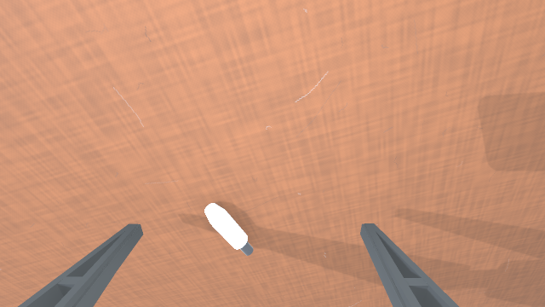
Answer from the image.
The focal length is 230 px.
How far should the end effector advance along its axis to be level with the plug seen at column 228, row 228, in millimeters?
9 mm.
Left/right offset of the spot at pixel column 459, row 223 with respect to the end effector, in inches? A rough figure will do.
5 in right.
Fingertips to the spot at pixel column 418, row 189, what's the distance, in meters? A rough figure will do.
0.09 m.
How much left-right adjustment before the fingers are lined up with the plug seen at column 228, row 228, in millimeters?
12 mm left.
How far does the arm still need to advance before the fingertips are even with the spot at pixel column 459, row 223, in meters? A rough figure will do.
0.03 m.
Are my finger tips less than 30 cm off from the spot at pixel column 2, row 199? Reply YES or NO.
YES.
